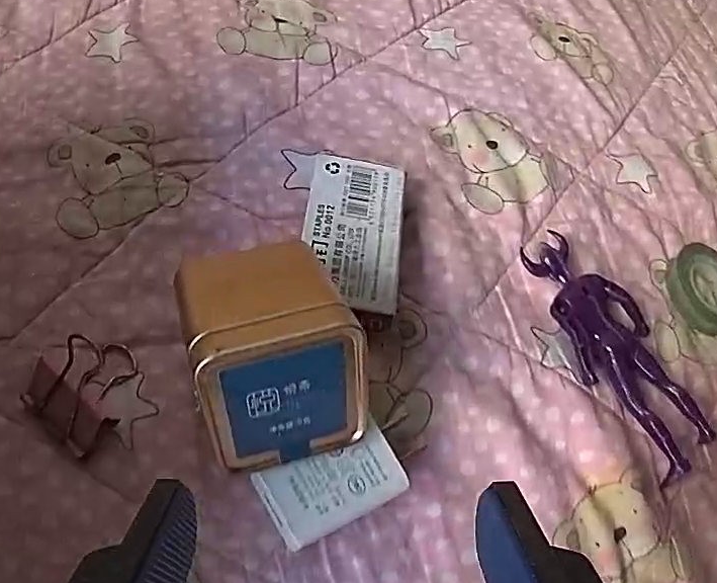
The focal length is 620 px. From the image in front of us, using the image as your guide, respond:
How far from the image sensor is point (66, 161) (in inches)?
9.47

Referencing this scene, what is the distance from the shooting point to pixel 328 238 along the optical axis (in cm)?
23.2

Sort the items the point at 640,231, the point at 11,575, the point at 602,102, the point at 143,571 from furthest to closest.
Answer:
1. the point at 602,102
2. the point at 640,231
3. the point at 11,575
4. the point at 143,571

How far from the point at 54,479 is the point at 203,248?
0.340 ft

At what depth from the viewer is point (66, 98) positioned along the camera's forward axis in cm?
25.7

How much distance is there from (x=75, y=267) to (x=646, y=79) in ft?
1.16

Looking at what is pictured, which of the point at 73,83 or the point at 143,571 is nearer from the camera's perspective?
the point at 143,571

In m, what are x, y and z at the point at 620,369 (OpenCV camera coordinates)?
(0.110, 0.032, 0.243)

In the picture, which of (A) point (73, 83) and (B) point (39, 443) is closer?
(B) point (39, 443)

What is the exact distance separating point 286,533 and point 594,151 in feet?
0.82

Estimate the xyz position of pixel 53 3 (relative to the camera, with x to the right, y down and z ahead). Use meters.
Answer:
(-0.164, -0.161, 0.285)

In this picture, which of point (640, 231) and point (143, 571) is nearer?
point (143, 571)

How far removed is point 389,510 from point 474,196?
143 millimetres

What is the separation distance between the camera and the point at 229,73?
0.918 ft

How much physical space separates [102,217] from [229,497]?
12.1 centimetres

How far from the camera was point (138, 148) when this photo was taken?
0.25m

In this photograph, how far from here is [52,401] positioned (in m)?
0.19

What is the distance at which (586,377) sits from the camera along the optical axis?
24.1 centimetres

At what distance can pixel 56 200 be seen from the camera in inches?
9.12

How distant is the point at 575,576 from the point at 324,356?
96 mm

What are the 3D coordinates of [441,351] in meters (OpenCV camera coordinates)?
(0.032, 0.023, 0.237)

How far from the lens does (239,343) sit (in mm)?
157

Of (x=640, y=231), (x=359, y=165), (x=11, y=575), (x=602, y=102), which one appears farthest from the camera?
(x=602, y=102)
